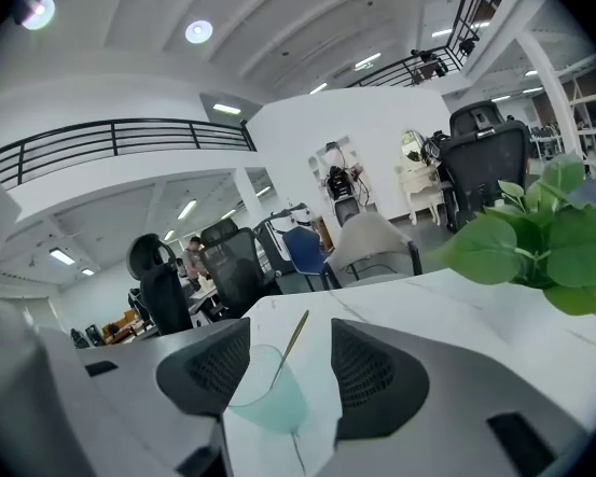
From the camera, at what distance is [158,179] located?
6.235 feet

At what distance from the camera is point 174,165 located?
6.631 ft

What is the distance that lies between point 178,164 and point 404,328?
3068 mm

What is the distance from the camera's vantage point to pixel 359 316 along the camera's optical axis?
27.2 centimetres

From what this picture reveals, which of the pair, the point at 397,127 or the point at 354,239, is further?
the point at 397,127

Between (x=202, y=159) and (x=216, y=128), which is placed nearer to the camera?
(x=202, y=159)

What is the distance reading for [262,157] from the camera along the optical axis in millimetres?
3724

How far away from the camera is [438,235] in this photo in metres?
1.703

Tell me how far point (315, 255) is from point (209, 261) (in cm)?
98.5

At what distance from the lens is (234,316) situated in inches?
42.15

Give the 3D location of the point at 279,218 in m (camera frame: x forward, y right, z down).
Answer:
(2.671, -0.302, -0.341)

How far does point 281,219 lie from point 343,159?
152.3 centimetres

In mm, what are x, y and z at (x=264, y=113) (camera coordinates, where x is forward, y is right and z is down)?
(3254, -755, -2947)

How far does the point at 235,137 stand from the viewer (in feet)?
11.576

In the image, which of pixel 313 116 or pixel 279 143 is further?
pixel 279 143

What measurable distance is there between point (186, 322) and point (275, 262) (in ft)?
7.517

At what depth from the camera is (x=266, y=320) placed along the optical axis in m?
0.377

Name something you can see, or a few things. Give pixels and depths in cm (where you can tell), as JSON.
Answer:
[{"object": "cup", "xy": [265, 393]}, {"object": "spoon", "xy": [292, 341], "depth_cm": 27.4}]
